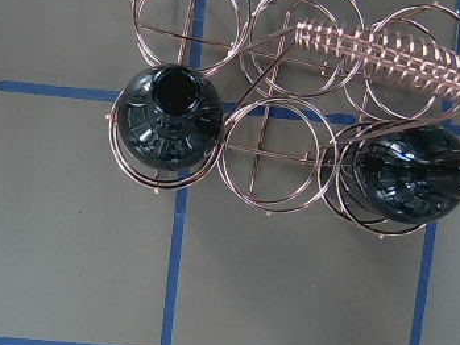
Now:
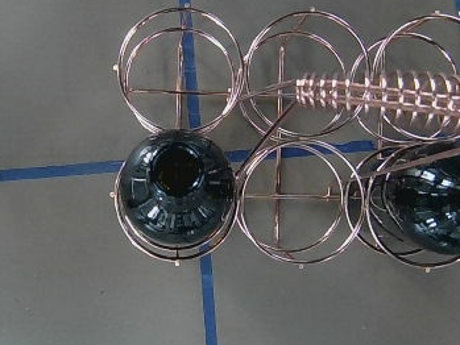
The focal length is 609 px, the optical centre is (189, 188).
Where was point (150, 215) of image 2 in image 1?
[142, 138]
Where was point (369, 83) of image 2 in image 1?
[359, 36]
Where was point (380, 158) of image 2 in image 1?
[358, 130]
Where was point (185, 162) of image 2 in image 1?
[185, 85]
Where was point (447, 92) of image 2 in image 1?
[422, 56]
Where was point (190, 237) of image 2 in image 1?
[173, 165]
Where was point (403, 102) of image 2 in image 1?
[384, 57]
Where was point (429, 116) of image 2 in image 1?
[402, 73]
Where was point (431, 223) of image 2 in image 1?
[391, 191]
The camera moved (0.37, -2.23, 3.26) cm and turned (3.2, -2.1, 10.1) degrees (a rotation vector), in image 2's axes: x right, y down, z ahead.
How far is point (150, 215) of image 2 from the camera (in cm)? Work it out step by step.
Same point in image 1: (142, 138)
Lens distortion: small
Corrected for the turn = (142, 138) rotated by (-3.2, 2.1, -10.1) degrees = (159, 179)
Shift in y = 179 − 215 = -36 px
Pixels from centre = 179 − 188 = -9 px
Depth = (focal length × move down − pixels from centre × move ahead) / shift = (609 × (-2.23) − (-9) × 3.26) / (-36) = (-1358.07 − (-29.34)) / (-36) = -1328.73 / (-36) = 36.9 cm
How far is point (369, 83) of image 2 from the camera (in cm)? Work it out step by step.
Same point in image 1: (359, 36)
Lens distortion: small
Corrected for the turn = (359, 36) rotated by (-3.2, 2.1, -10.1) degrees = (354, 41)
Shift in y = 41 − 83 = -42 px
Pixels from centre = 41 − 188 = -147 px
Depth = (focal length × move down − pixels from centre × move ahead) / shift = (609 × (-2.23) − (-147) × 3.26) / (-42) = (-1358.07 − (-479.22)) / (-42) = -878.85 / (-42) = 20.9 cm
